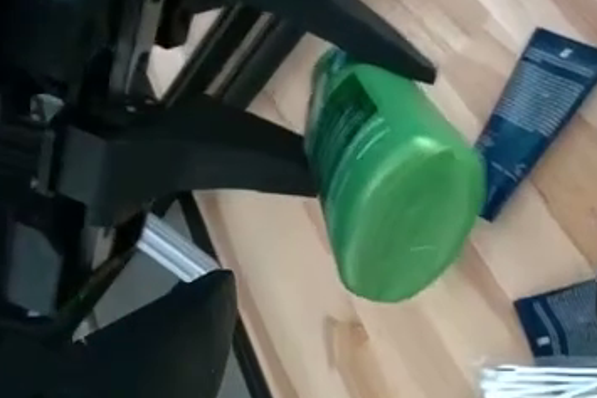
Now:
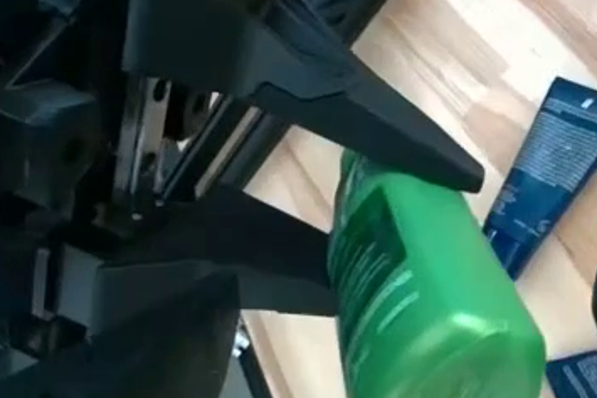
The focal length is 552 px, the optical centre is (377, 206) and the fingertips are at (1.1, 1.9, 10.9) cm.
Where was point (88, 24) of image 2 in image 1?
out of view
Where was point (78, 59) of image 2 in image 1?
out of view
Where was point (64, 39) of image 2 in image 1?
out of view
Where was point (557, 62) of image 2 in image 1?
[538, 13]
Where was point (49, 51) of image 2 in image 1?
out of view
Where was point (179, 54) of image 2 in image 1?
out of view
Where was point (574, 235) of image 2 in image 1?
[549, 183]
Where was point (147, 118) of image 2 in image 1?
[144, 17]
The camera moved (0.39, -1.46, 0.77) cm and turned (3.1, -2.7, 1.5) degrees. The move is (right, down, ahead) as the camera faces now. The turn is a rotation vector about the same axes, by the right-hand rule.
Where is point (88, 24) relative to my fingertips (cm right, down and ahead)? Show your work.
Match in image 1: out of view, so can't triangulate
Estimated depth: about 11.5 cm
Right of the camera = (x - centre x) * depth / focal length = (88 - 377) * 11.5 / 552 = -6.0 cm
Down from the camera = (y - centre y) * depth / focal length = (24 - 206) * 11.5 / 552 = -3.8 cm
Offset = (right, down, depth) - fingertips = (-6.0, -3.8, 11.5) - (1.1, 1.9, 10.9) = (-7.1, -5.7, 0.6) cm
Would closing now pinch that exact spot? no
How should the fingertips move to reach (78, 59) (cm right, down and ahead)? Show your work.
Match in image 1: out of view, so can't triangulate
Estimated depth: about 11.8 cm
Right of the camera = (x - centre x) * depth / focal length = (78 - 377) * 11.8 / 552 = -6.4 cm
Down from the camera = (y - centre y) * depth / focal length = (59 - 206) * 11.8 / 552 = -3.1 cm
Offset = (right, down, depth) - fingertips = (-6.4, -3.1, 11.8) - (1.1, 1.9, 10.9) = (-7.5, -5.0, 0.9) cm
Would closing now pinch that exact spot? no
